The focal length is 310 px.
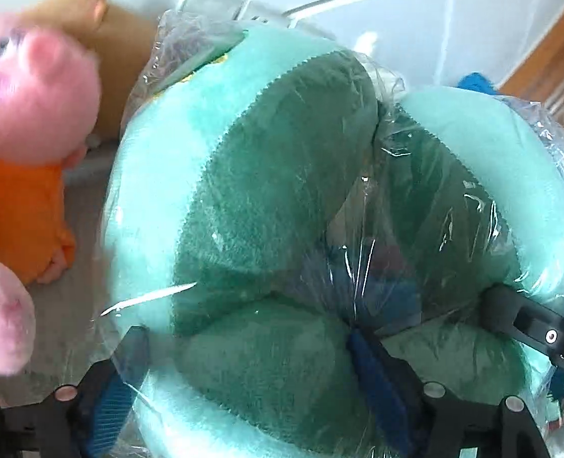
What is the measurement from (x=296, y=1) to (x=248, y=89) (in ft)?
1.55

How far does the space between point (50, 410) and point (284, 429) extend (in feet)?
0.23

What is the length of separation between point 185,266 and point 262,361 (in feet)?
0.13

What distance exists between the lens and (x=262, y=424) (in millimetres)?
83

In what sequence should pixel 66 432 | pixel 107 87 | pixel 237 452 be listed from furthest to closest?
pixel 107 87 > pixel 237 452 > pixel 66 432

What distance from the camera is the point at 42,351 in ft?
0.51

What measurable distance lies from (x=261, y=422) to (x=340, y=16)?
0.61 meters

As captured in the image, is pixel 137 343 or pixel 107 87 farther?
pixel 107 87

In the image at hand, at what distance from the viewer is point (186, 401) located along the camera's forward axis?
0.288 ft

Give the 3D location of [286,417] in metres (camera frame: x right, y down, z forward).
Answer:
(0.003, 0.061, 0.087)

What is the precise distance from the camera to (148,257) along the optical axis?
0.300 ft

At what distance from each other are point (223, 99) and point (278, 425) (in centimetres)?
10.4

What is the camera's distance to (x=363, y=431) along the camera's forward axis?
0.09 meters

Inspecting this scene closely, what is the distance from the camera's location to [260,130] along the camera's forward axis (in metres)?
0.09

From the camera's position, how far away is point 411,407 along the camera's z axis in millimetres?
68

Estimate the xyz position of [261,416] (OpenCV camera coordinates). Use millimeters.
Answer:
(-5, 59, 85)

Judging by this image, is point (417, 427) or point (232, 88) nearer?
point (417, 427)

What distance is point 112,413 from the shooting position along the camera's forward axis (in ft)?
0.23

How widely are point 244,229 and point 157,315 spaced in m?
0.04

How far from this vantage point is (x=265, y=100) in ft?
0.29

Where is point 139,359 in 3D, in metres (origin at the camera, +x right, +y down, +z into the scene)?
(-0.048, 0.045, 0.091)

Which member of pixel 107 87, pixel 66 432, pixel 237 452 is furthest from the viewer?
pixel 107 87
